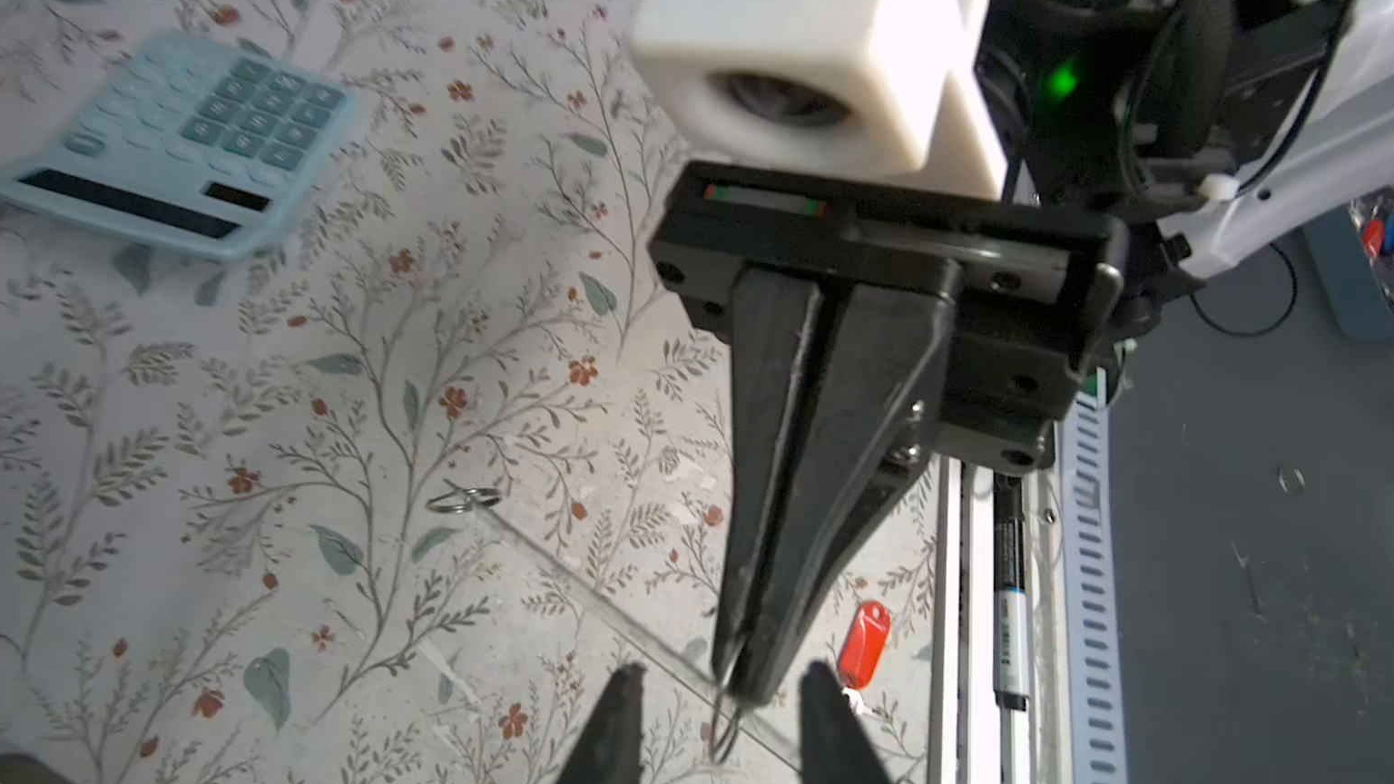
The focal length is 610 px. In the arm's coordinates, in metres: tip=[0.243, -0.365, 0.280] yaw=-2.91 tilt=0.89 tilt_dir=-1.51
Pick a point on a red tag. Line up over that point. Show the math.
Red tag: at (871, 625)
Where the gripper would land: (607, 657)
Gap right in the picture ≈ 0.159 m
Gap up in the picture ≈ 0.015 m
Picture right, in the arm's axes = (cos(yaw), sin(yaw)) = (cos(-2.91), sin(-2.91)) = (-0.973, -0.230)
Picture up, in the arm's axes = (-sin(yaw), cos(yaw)) = (0.230, -0.973)
Move = gap right × picture right + gap up × picture up = 0.159 × (-0.973, -0.230) + 0.015 × (0.230, -0.973) = (-0.151, -0.051) m
Target = tip + move = (0.243, -0.365) + (-0.151, -0.051) = (0.092, -0.416) m
Distance to move = √((-0.151)² + (-0.051)²) = 0.159 m
Lined up before the move (within 0.02 m)? 0.159 ≥ 0.02, so no
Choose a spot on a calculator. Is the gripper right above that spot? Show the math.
Calculator: at (193, 152)
Where the gripper would land: (607, 657)
Gap right in the picture ≈ -0.249 m
Gap up in the picture ≈ 0.244 m
Picture right, in the arm's axes = (cos(yaw), sin(yaw)) = (cos(-2.91), sin(-2.91)) = (-0.973, -0.230)
Picture up, in the arm's axes = (-sin(yaw), cos(yaw)) = (0.230, -0.973)
Move = gap right × picture right + gap up × picture up = -0.249 × (-0.973, -0.230) + 0.244 × (0.230, -0.973) = (0.298, -0.180) m
Target = tip + move = (0.243, -0.365) + (0.298, -0.180) = (0.541, -0.545) m
Distance to move = √(0.298² + (-0.180)²) = 0.348 m
Lined up (within 0.02 m)? 0.348 ≥ 0.02, so no
